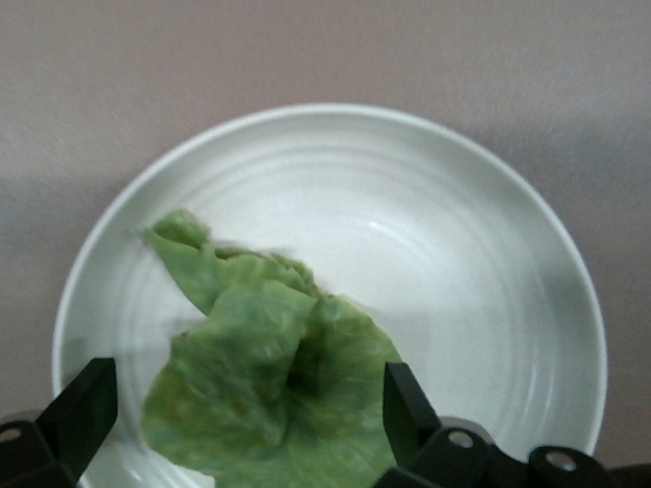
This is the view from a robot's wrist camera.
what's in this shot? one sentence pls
A wrinkled green leafy item sits on a pale round plate, with black gripper fingers at the bottom of the frame.
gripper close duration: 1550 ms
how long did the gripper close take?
1550 ms
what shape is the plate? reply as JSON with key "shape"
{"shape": "round"}
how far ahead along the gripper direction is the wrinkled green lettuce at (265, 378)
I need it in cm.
0.5 cm or so.
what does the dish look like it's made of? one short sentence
It looks like glazed ceramic.
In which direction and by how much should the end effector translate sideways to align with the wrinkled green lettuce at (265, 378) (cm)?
For the wrinkled green lettuce at (265, 378): 0.5 cm right.
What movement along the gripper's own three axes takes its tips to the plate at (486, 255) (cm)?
You'd move 9.0 cm right, 4.5 cm up and 1.3 cm forward.
